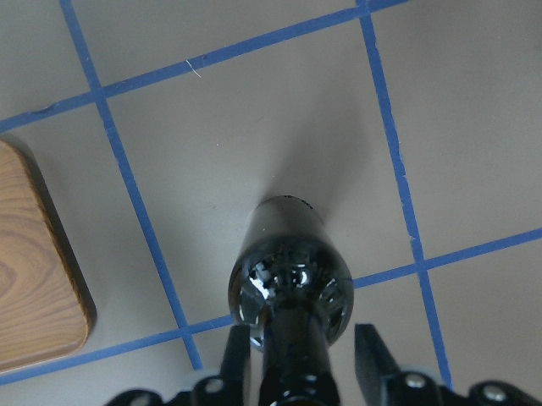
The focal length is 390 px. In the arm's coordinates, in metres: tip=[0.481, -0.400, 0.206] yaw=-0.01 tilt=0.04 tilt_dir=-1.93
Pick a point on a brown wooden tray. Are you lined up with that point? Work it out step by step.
Brown wooden tray: pixel (44, 315)
Going straight down, the gripper lands at: (301, 344)
Gap right in the image: about -0.244 m
Gap up in the image: about -0.081 m, after correcting for the viewing angle (in raw pixels, the point is above the landing spot)
Image right, in the arm's axes = (cos(yaw), sin(yaw)) = (cos(-0.01), sin(-0.01)) = (1.000, -0.010)
Image up, in the arm's axes = (-sin(yaw), cos(yaw)) = (0.010, 1.000)
Move = gap right * image right + gap up * image up = -0.244 * (1.000, -0.010) + (-0.081) * (0.010, 1.000) = (-0.245, -0.079) m
Target = tip + move = (0.481, -0.400) + (-0.245, -0.079) = (0.236, -0.479) m
Length of the move = sqrt((-0.245)^2 + (-0.079)^2) = 0.257 m
Lined up (within 0.02 m)? 0.257 >= 0.02, so no
